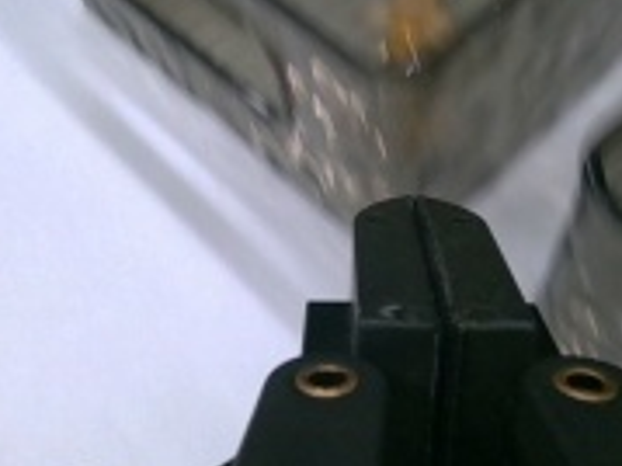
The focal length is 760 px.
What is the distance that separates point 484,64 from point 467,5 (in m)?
0.10

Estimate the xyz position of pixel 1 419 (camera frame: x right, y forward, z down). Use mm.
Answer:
(-76, 190, 45)

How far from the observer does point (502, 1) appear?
13.7 centimetres

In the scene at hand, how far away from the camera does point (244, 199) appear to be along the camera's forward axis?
21.1 cm

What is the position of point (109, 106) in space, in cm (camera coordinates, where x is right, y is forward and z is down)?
(-6.2, 23.3, -3.9)

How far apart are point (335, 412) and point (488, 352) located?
0.057 ft

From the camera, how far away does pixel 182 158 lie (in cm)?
22.0

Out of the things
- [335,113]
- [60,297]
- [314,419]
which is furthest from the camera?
[60,297]

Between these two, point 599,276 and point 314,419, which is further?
point 599,276

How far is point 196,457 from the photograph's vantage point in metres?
0.18

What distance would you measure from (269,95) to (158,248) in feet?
0.18

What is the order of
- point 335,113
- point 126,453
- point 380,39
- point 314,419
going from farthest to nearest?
point 380,39 > point 126,453 > point 335,113 > point 314,419

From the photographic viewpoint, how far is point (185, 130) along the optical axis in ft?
0.74

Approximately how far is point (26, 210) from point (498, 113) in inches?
5.28

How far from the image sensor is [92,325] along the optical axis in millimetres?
199

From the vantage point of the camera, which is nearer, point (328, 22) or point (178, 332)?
point (178, 332)

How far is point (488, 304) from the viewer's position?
0.07 metres

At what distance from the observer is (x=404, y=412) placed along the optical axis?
7.4 centimetres

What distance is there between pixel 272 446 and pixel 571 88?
0.559ft

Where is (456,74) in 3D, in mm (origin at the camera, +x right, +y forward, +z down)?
(28, 144, -31)

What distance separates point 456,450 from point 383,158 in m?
0.09

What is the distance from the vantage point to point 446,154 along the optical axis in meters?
0.17

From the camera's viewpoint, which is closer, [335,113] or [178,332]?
[335,113]
